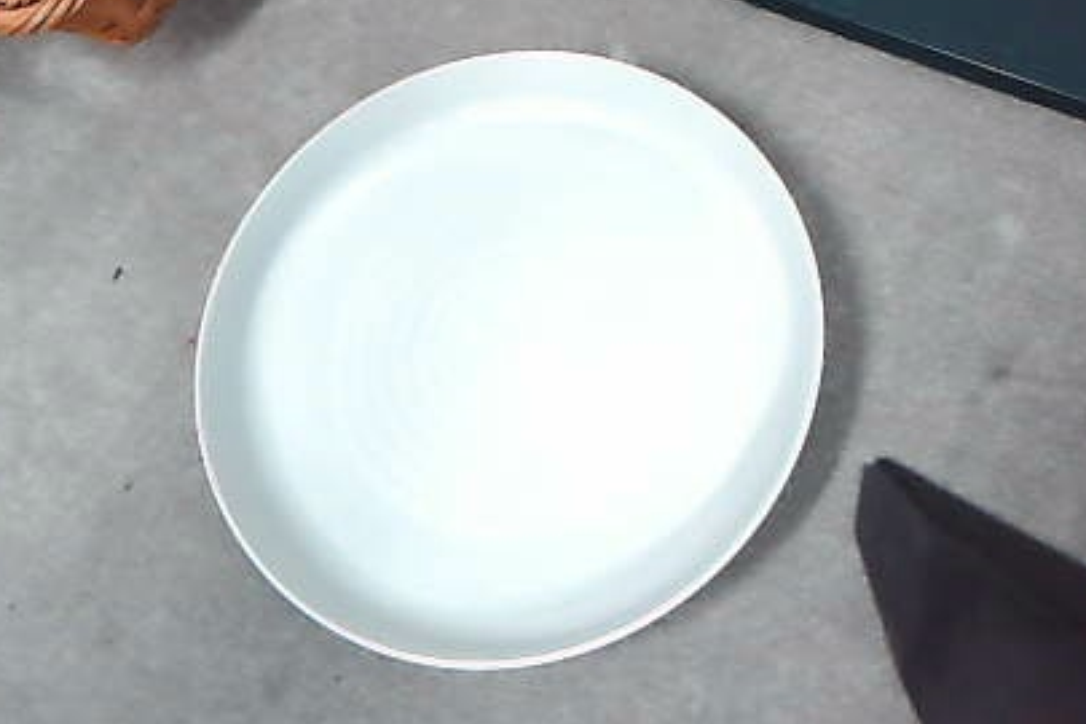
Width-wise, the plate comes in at 19 centimeters.
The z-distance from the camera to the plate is 36 centimeters.
